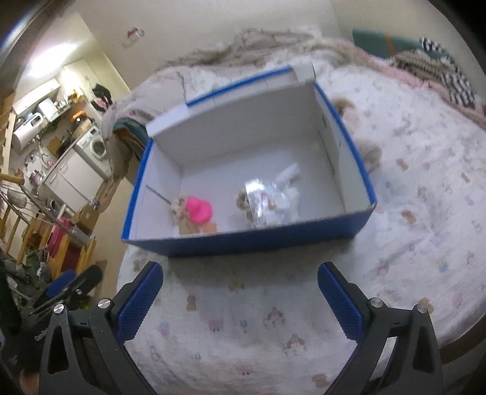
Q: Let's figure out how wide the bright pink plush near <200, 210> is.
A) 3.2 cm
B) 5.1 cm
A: B) 5.1 cm
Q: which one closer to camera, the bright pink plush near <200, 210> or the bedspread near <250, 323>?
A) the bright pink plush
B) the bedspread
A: B) the bedspread
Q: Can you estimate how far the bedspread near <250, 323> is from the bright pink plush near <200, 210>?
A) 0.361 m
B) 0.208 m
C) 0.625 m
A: B) 0.208 m
